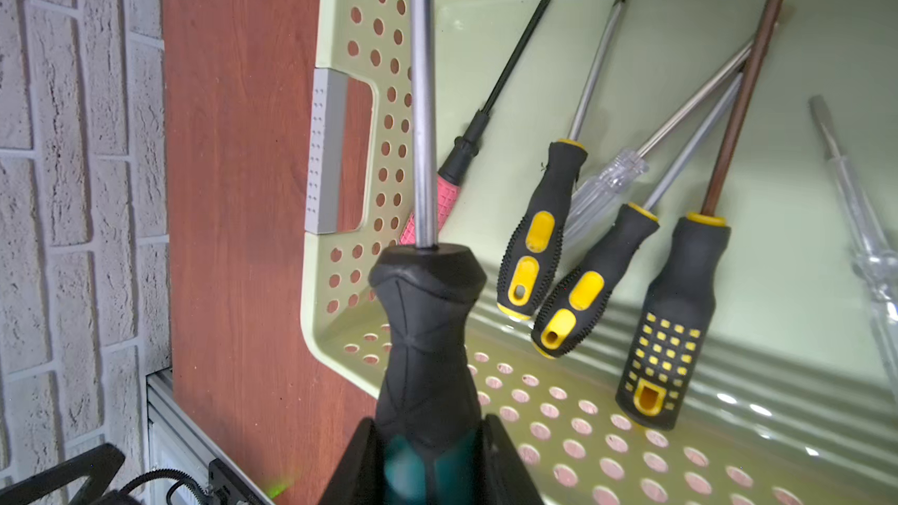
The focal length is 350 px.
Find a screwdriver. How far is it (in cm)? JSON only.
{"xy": [530, 259], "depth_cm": 17.8}
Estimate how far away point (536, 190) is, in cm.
18.1
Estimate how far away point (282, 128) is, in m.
0.320
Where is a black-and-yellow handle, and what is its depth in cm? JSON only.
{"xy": [572, 309], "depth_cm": 17.4}
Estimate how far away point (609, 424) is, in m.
0.166
